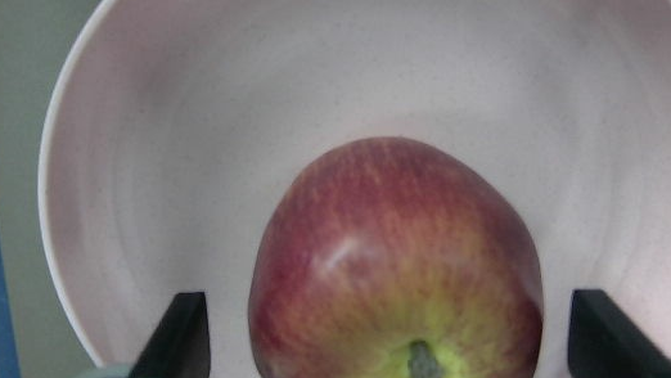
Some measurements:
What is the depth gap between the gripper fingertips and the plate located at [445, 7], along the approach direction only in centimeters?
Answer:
About 2.2 cm
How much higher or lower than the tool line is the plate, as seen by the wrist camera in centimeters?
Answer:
Up by 7.8 cm
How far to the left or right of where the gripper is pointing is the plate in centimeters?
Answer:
Right by 1.6 cm
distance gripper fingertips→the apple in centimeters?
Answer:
About 3.8 cm
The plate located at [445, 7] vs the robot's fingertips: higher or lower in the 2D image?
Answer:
Higher
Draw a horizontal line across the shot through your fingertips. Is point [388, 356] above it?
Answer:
No
